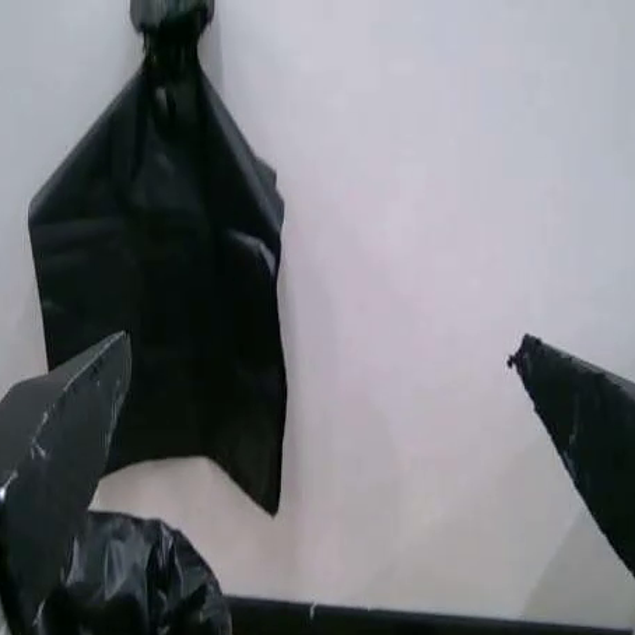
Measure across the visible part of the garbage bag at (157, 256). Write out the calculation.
True size ~ 24.9 cm
Edges: (34, 259), (280, 255)
Apparent size = sqrt((280 - 34)**2 + (259 - 255)**2) = 246 px
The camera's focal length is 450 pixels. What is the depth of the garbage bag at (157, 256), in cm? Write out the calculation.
Distance from the camera = focal length * true size / apparent size = 450 * 24.9 / 246 = 45.5 cm
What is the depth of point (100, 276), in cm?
48.3
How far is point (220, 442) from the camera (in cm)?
55.5
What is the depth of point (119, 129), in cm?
45.8
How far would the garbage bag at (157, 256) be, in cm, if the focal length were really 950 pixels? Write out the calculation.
Distance from the camera = focal length * true size / apparent size = 950 * 24.9 / 246 = 96.2 cm
